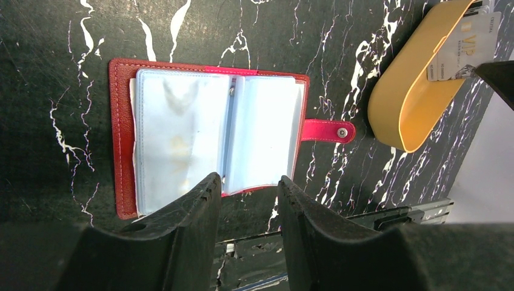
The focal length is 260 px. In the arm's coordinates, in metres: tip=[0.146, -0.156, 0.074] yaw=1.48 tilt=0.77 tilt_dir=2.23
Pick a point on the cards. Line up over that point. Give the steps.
Cards: pixel (464, 45)
Where the gripper would land: (206, 150)
Gap right in the image ≈ 0.318 m
Gap up in the image ≈ 0.073 m
Image right, in the arm's axes = (cos(yaw), sin(yaw)) = (cos(1.48), sin(1.48)) = (0.091, 0.996)
Image up, in the arm's axes = (-sin(yaw), cos(yaw)) = (-0.996, 0.091)
Move = gap right × image right + gap up × image up = 0.318 × (0.091, 0.996) + 0.073 × (-0.996, 0.091) = (-0.044, 0.323) m
New position = tip + move = (0.146, -0.156) + (-0.044, 0.323) = (0.102, 0.167) m
Distance to move = √((-0.044)² + 0.323²) = 0.326 m
Lined up before moving (within 0.02 m)? 0.326 ≥ 0.02, so no
